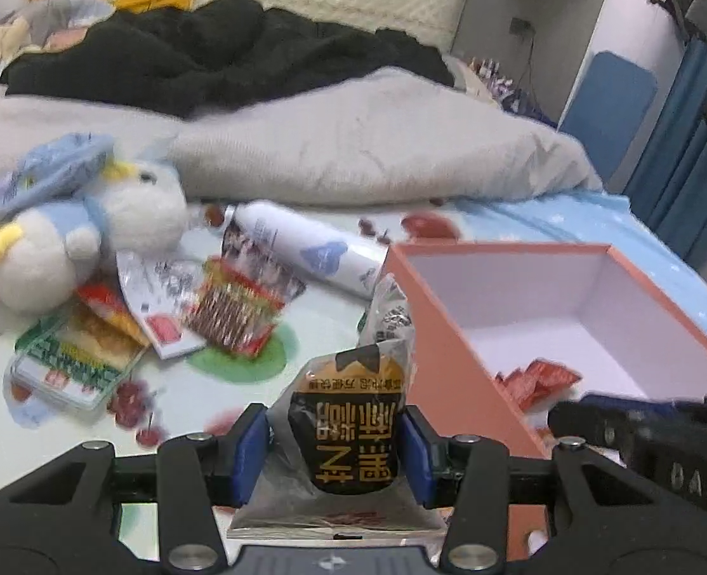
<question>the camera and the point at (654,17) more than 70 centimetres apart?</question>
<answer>Yes.</answer>
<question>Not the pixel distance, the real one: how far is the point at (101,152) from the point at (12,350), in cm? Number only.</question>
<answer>20.8</answer>
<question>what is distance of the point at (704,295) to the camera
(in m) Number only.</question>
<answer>0.824</answer>
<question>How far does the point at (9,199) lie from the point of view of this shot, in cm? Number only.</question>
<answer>35.7</answer>
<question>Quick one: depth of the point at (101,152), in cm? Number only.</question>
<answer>40.7</answer>
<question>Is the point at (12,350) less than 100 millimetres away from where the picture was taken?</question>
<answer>No.</answer>
